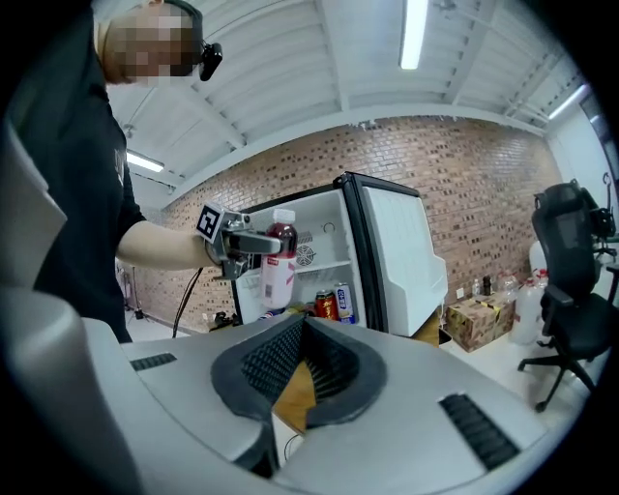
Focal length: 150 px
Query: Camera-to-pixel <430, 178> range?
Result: 1196 mm
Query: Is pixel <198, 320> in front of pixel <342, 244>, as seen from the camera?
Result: No
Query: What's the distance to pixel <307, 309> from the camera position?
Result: 507 mm
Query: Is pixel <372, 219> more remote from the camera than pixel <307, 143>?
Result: No
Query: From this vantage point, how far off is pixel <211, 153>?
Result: 1939 mm
